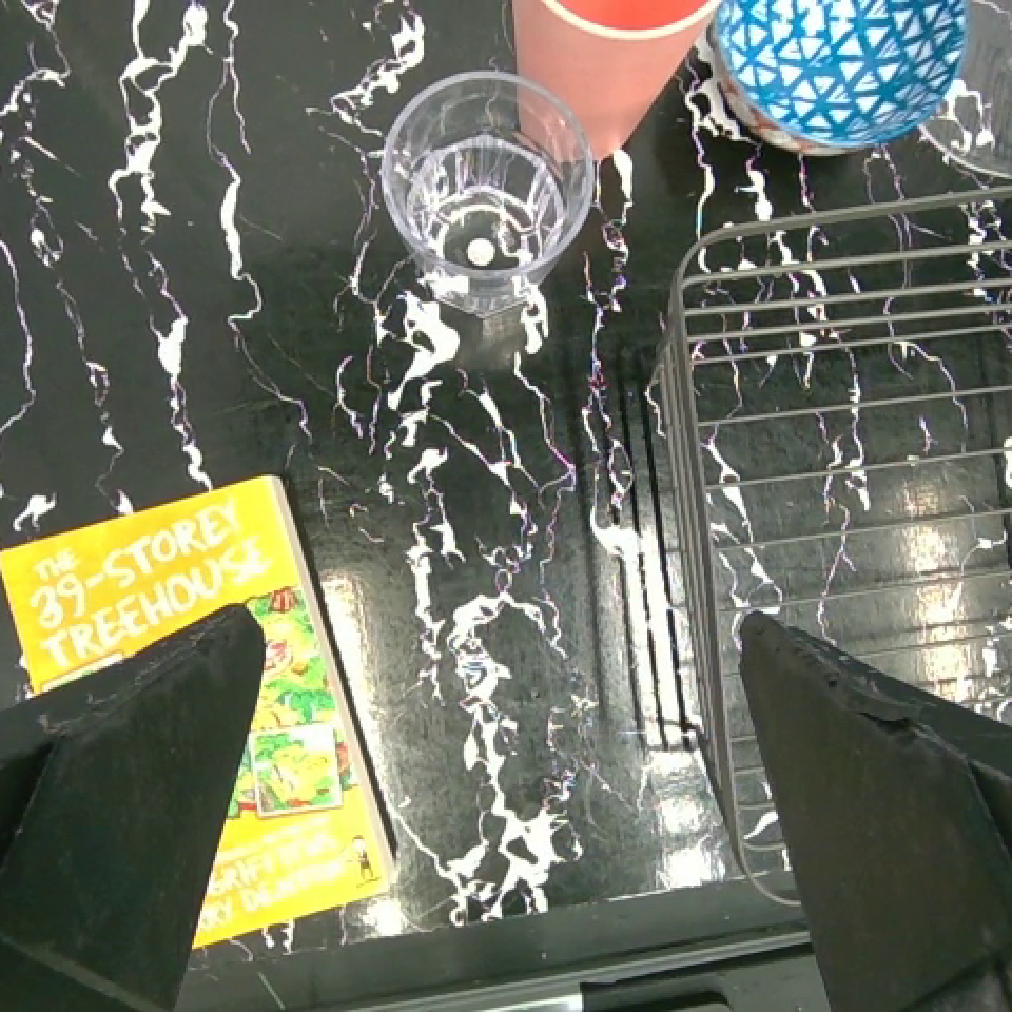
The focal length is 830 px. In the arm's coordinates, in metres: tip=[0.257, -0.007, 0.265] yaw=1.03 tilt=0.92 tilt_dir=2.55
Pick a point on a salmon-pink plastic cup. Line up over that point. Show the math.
Salmon-pink plastic cup: at (604, 53)
Going straight down, the gripper lands at: (475, 578)
Error right in the picture ≈ 0.042 m
Error up in the picture ≈ 0.197 m
Picture right, in the arm's axes = (cos(yaw), sin(yaw)) = (cos(1.03), sin(1.03)) = (0.515, 0.857)
Picture up, in the arm's axes = (-sin(yaw), cos(yaw)) = (-0.857, 0.515)
Move = error right * picture right + error up * picture up = 0.042 * (0.515, 0.857) + 0.197 * (-0.857, 0.515) = (-0.147, 0.137) m
Target = tip + move = (0.257, -0.007) + (-0.147, 0.137) = (0.110, 0.130) m
Distance to move = sqrt((-0.147)^2 + 0.137^2) = 0.201 m
Already lined up (within 0.02 m)? 0.201 >= 0.02, so no
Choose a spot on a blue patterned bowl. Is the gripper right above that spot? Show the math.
Blue patterned bowl: at (829, 74)
Going straight down, the gripper lands at: (475, 578)
Error right in the picture ≈ 0.161 m
Error up in the picture ≈ 0.239 m
Picture right, in the arm's axes = (cos(yaw), sin(yaw)) = (cos(1.03), sin(1.03)) = (0.515, 0.857)
Picture up, in the arm's axes = (-sin(yaw), cos(yaw)) = (-0.857, 0.515)
Move = error right * picture right + error up * picture up = 0.161 * (0.515, 0.857) + 0.239 * (-0.857, 0.515) = (-0.122, 0.261) m
Target = tip + move = (0.257, -0.007) + (-0.122, 0.261) = (0.135, 0.254) m
Distance to move = sqrt((-0.122)^2 + 0.261^2) = 0.288 m
Lined up (within 0.02 m)? 0.288 >= 0.02, so no
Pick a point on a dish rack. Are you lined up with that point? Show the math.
Dish rack: at (922, 399)
Going straight down, the gripper lands at: (475, 578)
Error right in the picture ≈ 0.227 m
Error up in the picture ≈ 0.094 m
Picture right, in the arm's axes = (cos(yaw), sin(yaw)) = (cos(1.03), sin(1.03)) = (0.515, 0.857)
Picture up, in the arm's axes = (-sin(yaw), cos(yaw)) = (-0.857, 0.515)
Move = error right * picture right + error up * picture up = 0.227 * (0.515, 0.857) + 0.094 * (-0.857, 0.515) = (0.036, 0.243) m
Target = tip + move = (0.257, -0.007) + (0.036, 0.243) = (0.293, 0.236) m
Distance to move = sqrt(0.036^2 + 0.243^2) = 0.246 m
Lined up (within 0.02 m)? 0.246 >= 0.02, so no
